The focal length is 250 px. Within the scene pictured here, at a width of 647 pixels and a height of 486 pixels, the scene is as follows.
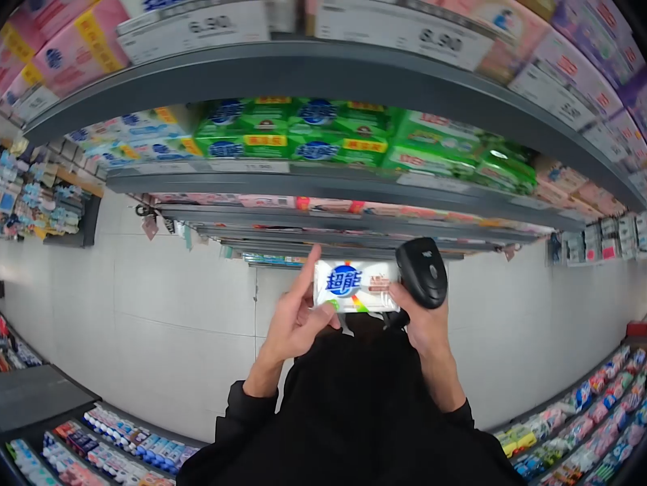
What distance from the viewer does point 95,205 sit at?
1.485 meters

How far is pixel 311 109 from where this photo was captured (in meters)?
0.245

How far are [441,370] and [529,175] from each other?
31.4 cm

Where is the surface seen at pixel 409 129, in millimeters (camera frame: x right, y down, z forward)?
(84, -109, 214)

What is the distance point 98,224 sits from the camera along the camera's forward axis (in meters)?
1.586

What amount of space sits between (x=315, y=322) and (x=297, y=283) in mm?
55

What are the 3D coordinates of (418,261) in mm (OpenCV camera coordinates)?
(118, 23, 293)

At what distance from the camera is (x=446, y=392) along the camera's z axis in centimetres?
31.7

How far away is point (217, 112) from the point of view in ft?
0.786

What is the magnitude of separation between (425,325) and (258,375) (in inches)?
9.68

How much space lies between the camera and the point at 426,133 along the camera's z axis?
0.214 metres

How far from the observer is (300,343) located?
11.23 inches

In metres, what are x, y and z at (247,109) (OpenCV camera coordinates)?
(-0.084, -0.149, 0.241)

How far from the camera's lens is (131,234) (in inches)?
59.66

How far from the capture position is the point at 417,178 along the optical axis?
11.27 inches
